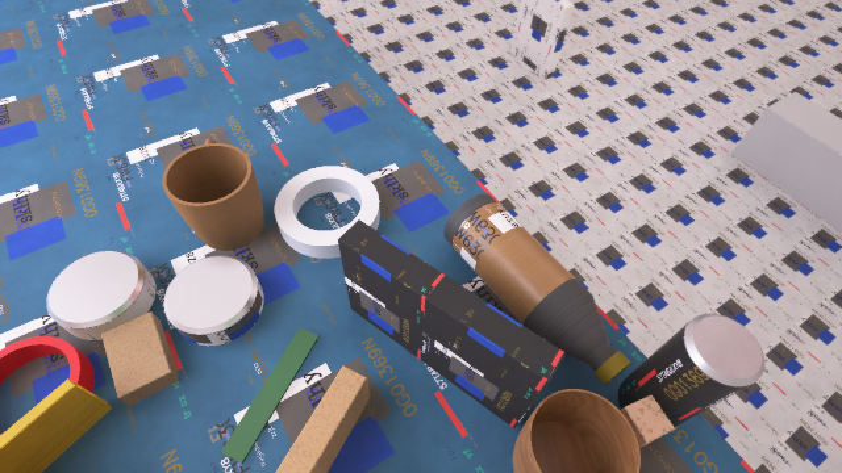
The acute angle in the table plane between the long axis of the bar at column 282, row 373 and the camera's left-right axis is 67 degrees.
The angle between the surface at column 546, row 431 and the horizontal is 0 degrees.
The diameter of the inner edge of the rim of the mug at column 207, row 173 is 7.7 cm.
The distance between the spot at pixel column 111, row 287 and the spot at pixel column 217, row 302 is 10.4 cm.
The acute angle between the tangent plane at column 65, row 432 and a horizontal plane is 90 degrees.
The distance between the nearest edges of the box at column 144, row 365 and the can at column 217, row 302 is 1.3 cm.
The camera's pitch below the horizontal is 54 degrees.
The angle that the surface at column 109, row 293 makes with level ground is 0 degrees.
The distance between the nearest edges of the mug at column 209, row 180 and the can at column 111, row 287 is 5.6 cm.
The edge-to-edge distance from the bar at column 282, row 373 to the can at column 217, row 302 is 4.1 cm.
